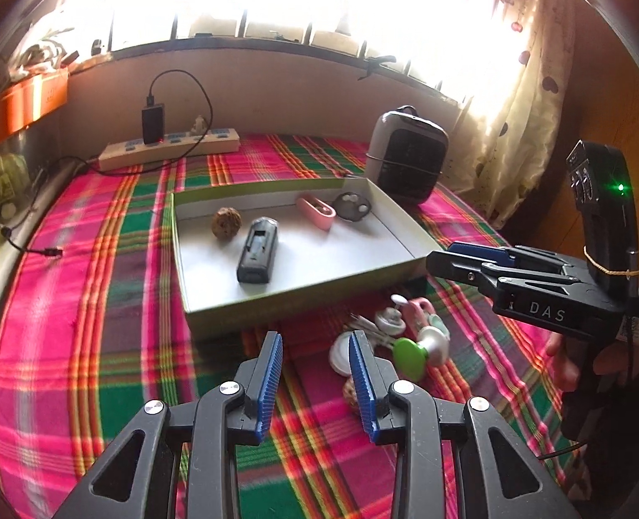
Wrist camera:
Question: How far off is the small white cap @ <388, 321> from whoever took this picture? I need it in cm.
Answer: 18.6

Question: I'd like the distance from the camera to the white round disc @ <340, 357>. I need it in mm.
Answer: 157

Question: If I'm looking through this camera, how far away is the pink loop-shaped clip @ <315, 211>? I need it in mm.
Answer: 273

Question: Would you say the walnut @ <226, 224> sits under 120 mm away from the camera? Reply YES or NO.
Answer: NO

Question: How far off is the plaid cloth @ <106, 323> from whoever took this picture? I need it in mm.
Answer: 142

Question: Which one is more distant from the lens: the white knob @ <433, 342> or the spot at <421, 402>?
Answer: white knob @ <433, 342>

